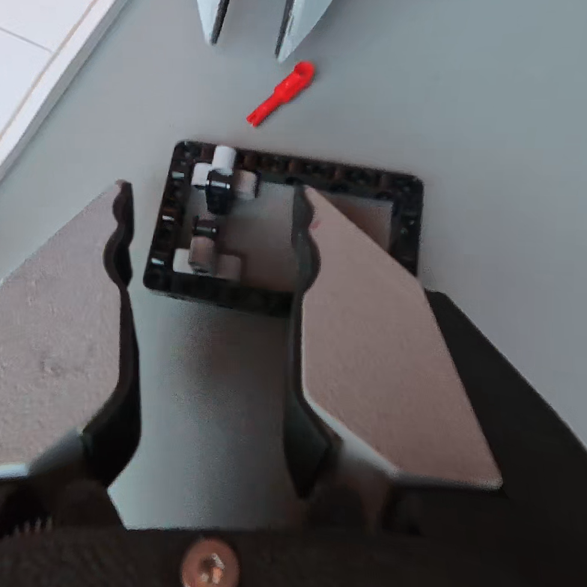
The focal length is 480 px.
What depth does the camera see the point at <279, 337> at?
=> 165 millimeters.
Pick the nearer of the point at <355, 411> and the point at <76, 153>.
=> The point at <355, 411>.
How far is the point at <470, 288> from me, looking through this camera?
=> 177 millimeters.
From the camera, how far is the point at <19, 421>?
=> 66 millimeters.
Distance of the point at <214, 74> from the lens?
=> 178 millimeters.
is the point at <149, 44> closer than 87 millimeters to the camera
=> No.
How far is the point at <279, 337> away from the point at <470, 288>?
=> 67 millimeters.
